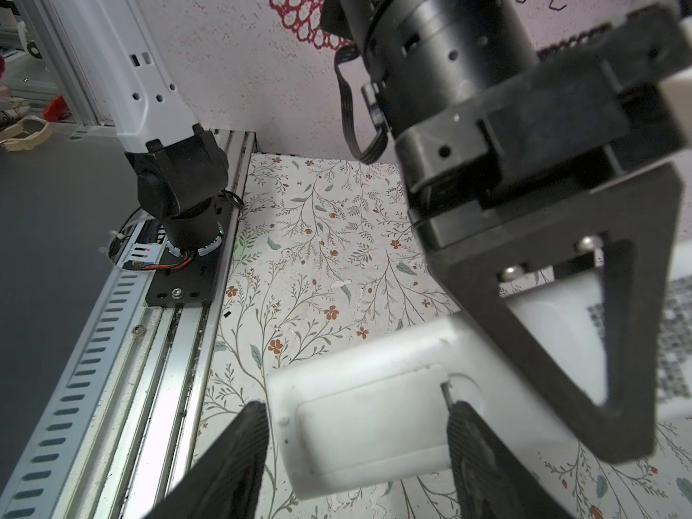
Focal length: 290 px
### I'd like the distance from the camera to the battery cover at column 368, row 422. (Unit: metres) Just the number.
0.106

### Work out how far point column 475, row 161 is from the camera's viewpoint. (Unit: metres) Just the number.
0.066

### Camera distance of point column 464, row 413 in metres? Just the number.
0.085

